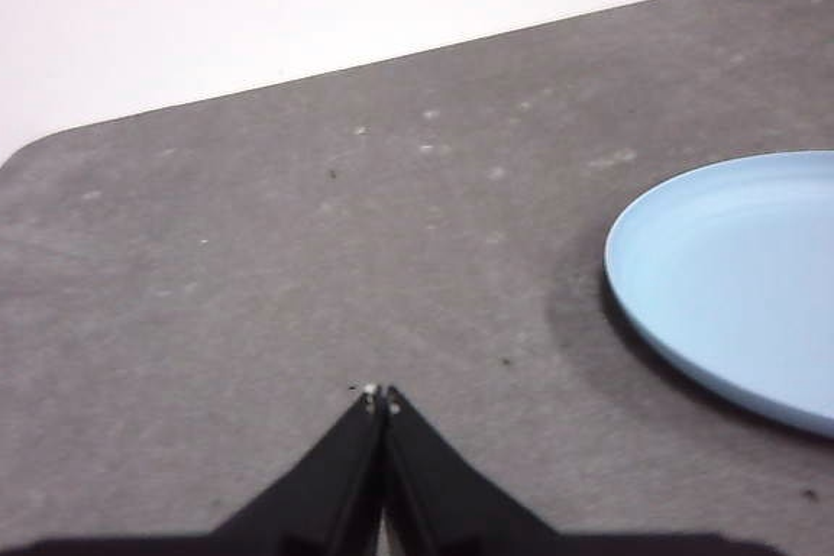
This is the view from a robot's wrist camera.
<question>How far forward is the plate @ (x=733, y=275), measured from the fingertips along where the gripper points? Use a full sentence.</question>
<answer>Only counting the approach direction, the plate @ (x=733, y=275) is forward of the fingertip plane by 18.6 cm.</answer>
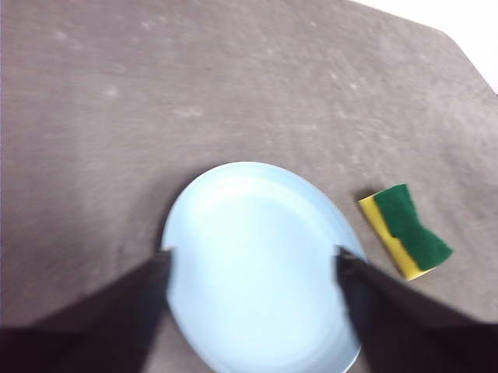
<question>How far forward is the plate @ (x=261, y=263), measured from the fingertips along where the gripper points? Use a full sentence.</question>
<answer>Only counting the approach direction, the plate @ (x=261, y=263) is forward of the fingertip plane by 16.3 cm.</answer>
